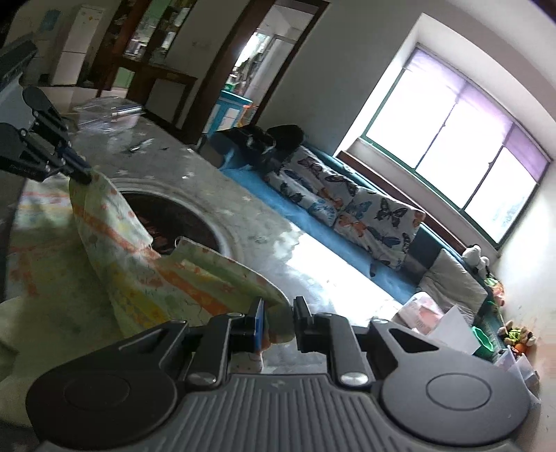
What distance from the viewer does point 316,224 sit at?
1651 millimetres

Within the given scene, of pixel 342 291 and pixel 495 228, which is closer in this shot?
pixel 342 291

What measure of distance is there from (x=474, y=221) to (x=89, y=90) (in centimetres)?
581.3

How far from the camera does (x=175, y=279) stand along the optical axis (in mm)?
184

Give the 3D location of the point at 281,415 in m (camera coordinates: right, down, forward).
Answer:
(0.001, 0.036, 0.045)

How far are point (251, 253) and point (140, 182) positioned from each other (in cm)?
25.8

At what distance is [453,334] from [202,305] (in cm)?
40.6

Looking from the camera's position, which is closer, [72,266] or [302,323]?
[302,323]

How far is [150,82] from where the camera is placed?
97.46 inches

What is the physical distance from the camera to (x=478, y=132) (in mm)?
1966

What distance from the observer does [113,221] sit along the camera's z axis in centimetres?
22.5

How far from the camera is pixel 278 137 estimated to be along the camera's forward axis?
6.244 ft

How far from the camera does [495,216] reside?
210.0 cm

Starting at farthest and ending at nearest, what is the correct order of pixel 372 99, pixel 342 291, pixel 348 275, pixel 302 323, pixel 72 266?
pixel 372 99, pixel 348 275, pixel 342 291, pixel 72 266, pixel 302 323

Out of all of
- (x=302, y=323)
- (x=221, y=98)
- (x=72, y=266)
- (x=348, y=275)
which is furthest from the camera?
(x=221, y=98)

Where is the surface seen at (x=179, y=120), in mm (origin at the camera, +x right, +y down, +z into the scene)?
(-1130, -1362, 2570)

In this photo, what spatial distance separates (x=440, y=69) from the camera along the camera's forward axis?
191.9 cm

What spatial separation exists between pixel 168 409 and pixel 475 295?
220.6cm

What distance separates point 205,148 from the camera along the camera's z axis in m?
1.519

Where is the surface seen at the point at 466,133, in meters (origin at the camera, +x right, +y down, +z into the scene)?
(2.009, -1.137, 2.039)

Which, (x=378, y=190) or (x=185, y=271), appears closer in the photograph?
(x=185, y=271)

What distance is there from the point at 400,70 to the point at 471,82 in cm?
84.8

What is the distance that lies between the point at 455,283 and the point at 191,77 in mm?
3190
